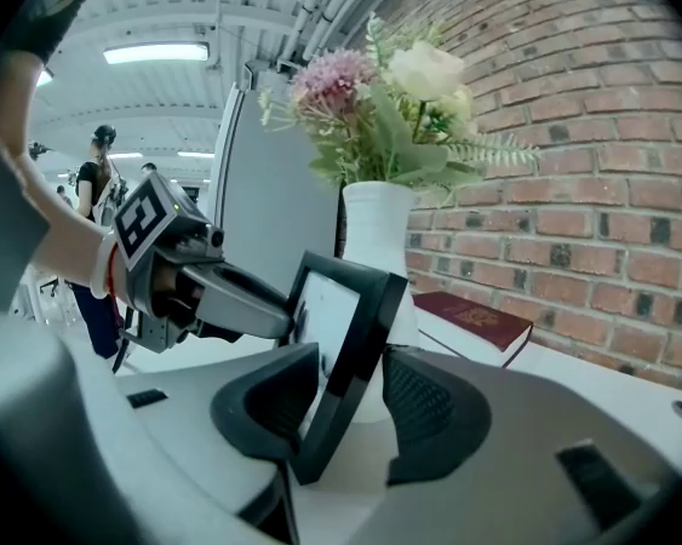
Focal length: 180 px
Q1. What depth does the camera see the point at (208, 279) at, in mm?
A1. Around 122 millimetres.

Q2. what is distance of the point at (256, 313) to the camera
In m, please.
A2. I'd say 0.126 metres.

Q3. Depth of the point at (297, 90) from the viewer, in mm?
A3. That's 89 millimetres.

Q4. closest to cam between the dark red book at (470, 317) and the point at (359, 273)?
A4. That would be the point at (359, 273).

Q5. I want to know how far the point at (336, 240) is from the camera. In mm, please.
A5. That's 880 millimetres.

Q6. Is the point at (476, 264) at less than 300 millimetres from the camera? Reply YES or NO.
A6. NO.

